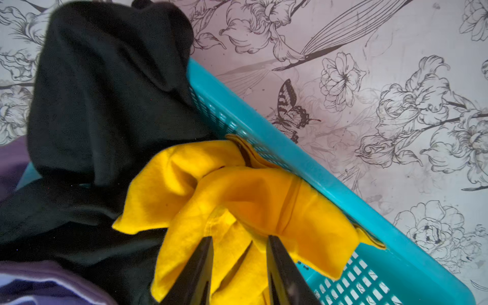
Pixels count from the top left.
1. Is the teal basket @ (395, 275) on the left or right of the gripper as seen in the photo?
Right, I think.
2. Going 0.031 m along the direction the fingers point: short of the teal basket @ (395, 275) still? Reply YES or NO.
YES
3. The purple cloth @ (38, 283) is to the right of the end effector, true? Reply YES or NO.
NO
4. in gripper-cam coordinates, is the purple cloth @ (38, 283) an up move or a down move?
Down from the camera's view.
